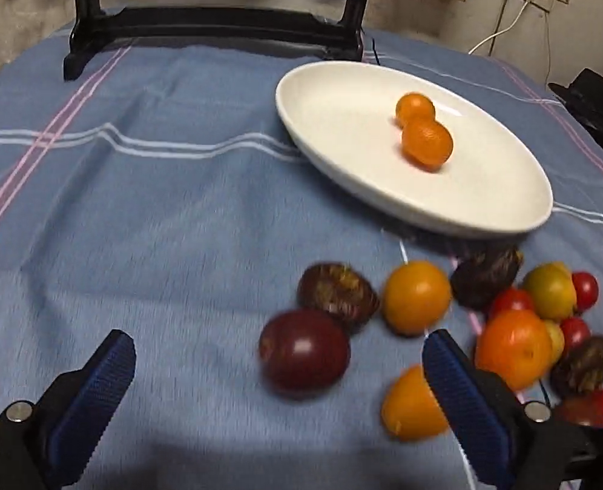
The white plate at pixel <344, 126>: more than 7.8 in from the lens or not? Yes
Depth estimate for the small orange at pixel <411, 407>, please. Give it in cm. 13.7 cm
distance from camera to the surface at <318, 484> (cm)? 12.9 cm
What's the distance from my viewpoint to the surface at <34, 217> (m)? 0.189 m
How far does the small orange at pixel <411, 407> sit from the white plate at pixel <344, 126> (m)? 0.249 m
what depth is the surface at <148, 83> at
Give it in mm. 329 mm
